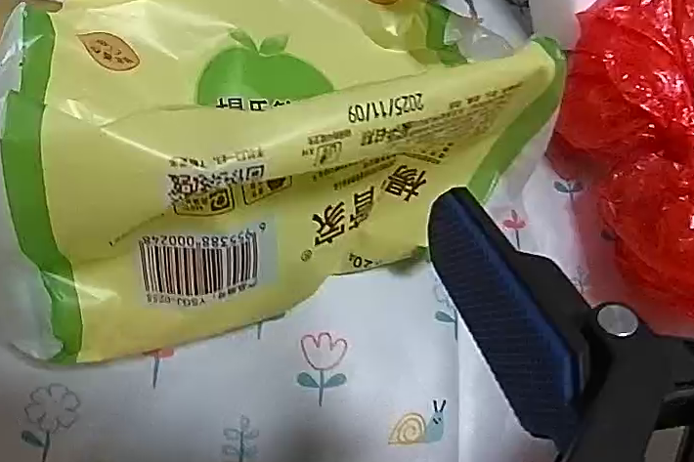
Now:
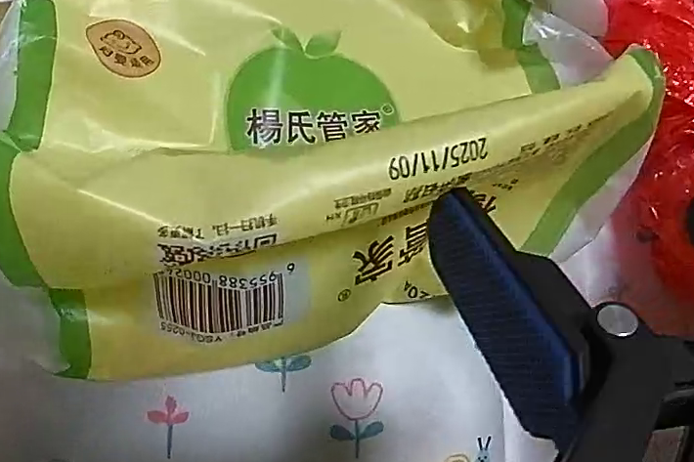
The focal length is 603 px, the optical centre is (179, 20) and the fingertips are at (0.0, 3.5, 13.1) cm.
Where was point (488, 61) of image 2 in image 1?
[414, 59]
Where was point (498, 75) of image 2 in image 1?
[421, 70]
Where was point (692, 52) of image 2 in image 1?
[653, 63]
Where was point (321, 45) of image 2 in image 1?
[272, 46]
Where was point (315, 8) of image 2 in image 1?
[265, 15]
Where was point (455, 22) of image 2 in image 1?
[383, 27]
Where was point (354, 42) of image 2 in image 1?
[299, 43]
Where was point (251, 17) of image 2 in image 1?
[213, 25]
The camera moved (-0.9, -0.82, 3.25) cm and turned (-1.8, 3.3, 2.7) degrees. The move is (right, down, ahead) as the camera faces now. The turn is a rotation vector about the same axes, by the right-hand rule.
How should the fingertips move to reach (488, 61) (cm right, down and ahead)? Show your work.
Match in image 1: (414, 59)
Lens distortion: too large to triangulate
Estimated depth ≈ 14.5 cm
Right of the camera ≈ 8.2 cm
Down from the camera ≈ 1.1 cm
From the fingertips = (right, down, depth) − fingertips = (8.2, 1.1, 14.5) − (0.0, 3.5, 13.1) = (8.2, -2.4, 1.4) cm
If I closed now, would that point be between the fingertips? no
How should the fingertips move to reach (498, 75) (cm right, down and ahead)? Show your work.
Match in image 1: (421, 70)
Lens distortion: too large to triangulate
Estimated depth ≈ 14.2 cm
Right of the camera ≈ 8.4 cm
Down from the camera ≈ 1.4 cm
From the fingertips = (right, down, depth) − fingertips = (8.4, 1.4, 14.2) − (0.0, 3.5, 13.1) = (8.4, -2.1, 1.1) cm
If I closed now, would that point be between the fingertips? no
